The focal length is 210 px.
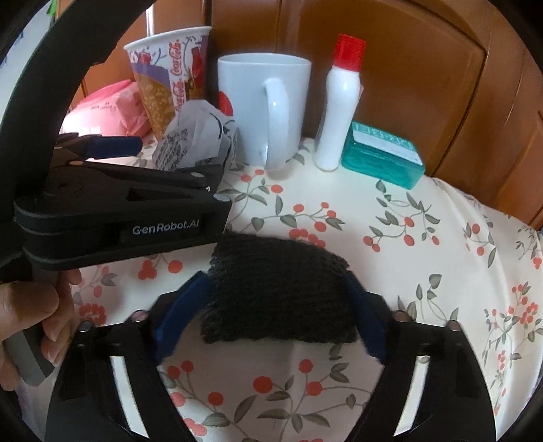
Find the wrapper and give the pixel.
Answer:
(190, 136)

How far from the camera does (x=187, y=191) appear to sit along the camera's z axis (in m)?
0.087

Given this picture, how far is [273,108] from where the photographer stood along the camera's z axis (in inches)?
4.59

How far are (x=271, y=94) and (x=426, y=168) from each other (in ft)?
0.751

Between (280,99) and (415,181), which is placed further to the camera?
(415,181)

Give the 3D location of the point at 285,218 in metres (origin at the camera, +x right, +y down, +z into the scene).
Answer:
(0.011, -0.003, 0.153)

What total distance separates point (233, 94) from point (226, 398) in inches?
7.89

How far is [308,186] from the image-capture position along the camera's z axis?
0.175 m

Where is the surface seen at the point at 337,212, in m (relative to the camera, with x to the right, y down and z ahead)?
(0.054, -0.008, 0.160)

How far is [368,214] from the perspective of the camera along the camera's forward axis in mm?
161

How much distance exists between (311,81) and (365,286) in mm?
198

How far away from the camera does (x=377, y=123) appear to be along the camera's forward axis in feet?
0.644

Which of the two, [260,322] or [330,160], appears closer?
[260,322]

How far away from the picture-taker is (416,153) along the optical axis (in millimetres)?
177

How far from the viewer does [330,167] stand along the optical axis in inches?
7.23

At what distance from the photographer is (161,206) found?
0.222 feet

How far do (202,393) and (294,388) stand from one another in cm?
4.8

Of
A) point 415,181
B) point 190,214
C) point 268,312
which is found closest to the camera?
point 190,214
